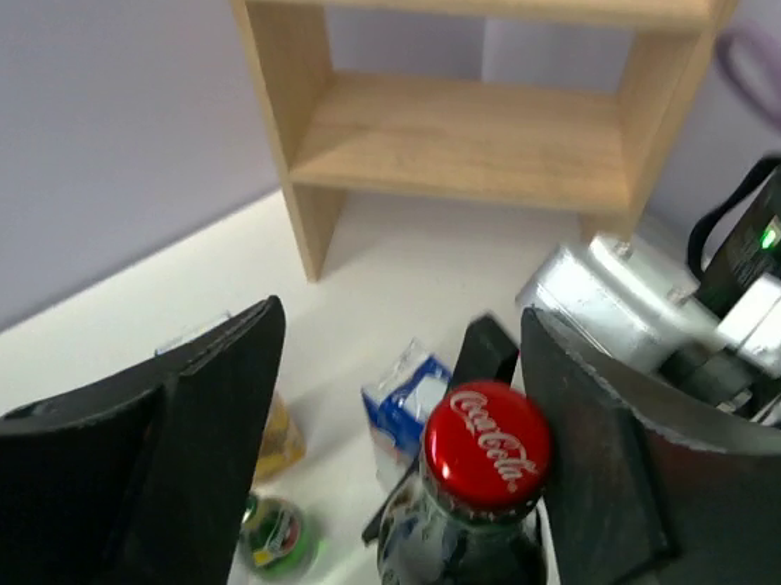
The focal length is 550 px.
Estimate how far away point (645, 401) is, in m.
0.084
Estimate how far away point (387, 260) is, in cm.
80.9
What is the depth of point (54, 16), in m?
0.557
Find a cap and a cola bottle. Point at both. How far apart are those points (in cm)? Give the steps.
Cap: pixel (486, 440), depth ~ 10.9 cm
Cola bottle: pixel (460, 525), depth ~ 11.4 cm
Offset in the image plane ~ 2.0 cm
Depth offset = 11.4 - 10.9 = 0.5 cm
Total distance = sqrt(offset in the image plane**2 + depth offset**2) = sqrt(2.0**2 + 0.5**2) = 2.1 cm
